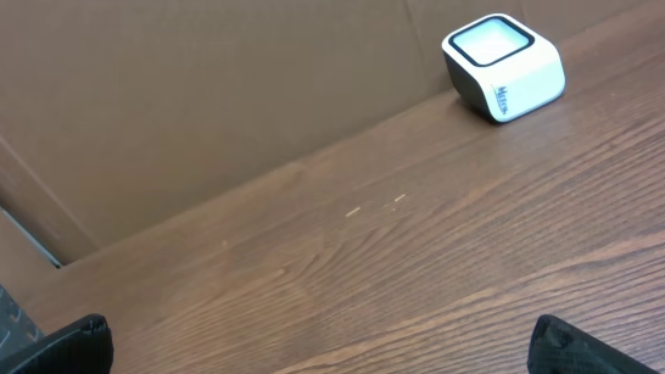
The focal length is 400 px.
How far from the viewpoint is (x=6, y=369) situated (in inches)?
2.53

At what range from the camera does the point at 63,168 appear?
24.21 inches

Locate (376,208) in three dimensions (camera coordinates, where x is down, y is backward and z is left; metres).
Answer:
(0.024, -0.428, -0.047)

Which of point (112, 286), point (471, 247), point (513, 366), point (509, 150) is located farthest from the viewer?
point (112, 286)

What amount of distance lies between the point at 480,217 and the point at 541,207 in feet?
0.157

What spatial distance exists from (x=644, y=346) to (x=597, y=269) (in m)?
0.058

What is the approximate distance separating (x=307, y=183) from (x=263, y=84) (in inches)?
6.42

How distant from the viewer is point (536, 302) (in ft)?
0.866

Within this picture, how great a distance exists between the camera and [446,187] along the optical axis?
1.344 feet

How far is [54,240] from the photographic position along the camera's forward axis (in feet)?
2.213

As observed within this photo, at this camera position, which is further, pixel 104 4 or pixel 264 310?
pixel 104 4

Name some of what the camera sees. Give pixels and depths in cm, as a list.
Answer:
- white scanner [504, 67]: 43.9 cm

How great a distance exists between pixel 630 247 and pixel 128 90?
607mm

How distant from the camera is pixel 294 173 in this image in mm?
588

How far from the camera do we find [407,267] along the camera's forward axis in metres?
0.338

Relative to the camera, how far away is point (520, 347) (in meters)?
0.089

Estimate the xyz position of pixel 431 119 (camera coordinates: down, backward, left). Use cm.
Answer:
(-9.1, -54.7, -13.4)

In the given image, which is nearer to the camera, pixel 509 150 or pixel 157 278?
pixel 509 150
